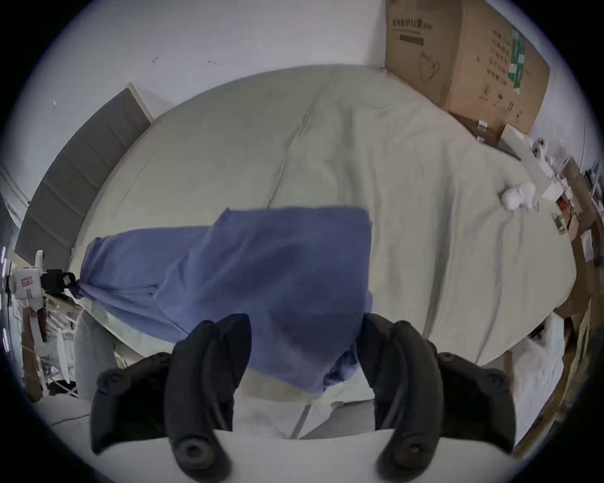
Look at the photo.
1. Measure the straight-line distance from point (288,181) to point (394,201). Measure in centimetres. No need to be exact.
roughly 14 cm
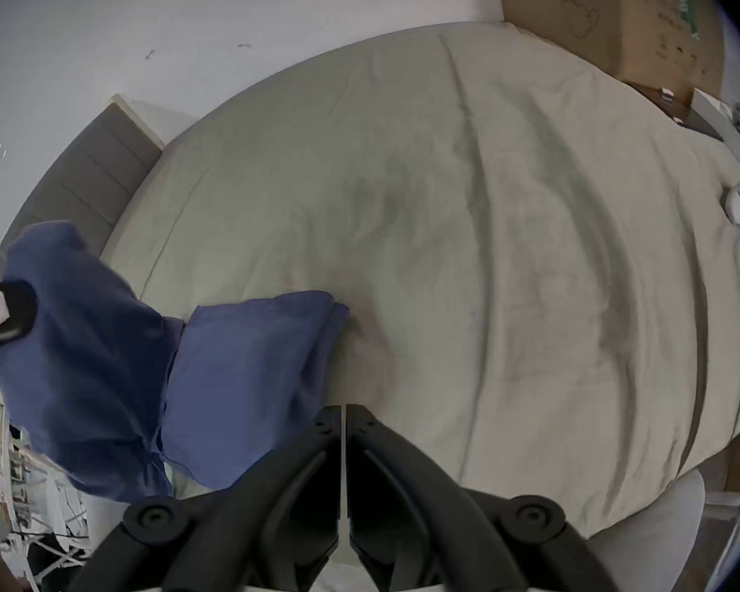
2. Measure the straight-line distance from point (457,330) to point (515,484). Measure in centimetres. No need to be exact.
roughly 11 cm
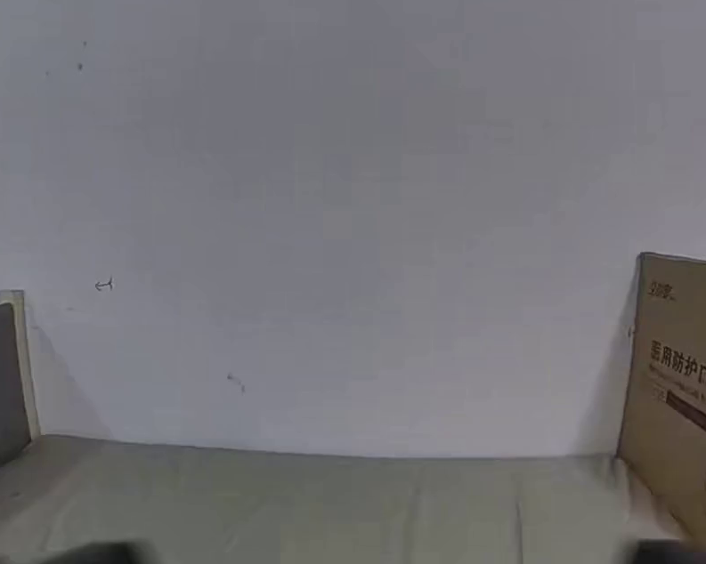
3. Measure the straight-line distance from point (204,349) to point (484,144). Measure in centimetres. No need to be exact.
roughly 77 cm
